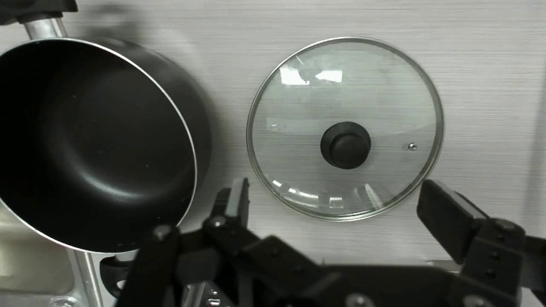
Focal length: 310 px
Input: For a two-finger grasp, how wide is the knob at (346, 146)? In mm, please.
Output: 57 millimetres
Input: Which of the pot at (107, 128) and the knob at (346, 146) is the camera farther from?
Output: The pot
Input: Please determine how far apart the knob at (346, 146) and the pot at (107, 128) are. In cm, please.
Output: 32.4 centimetres
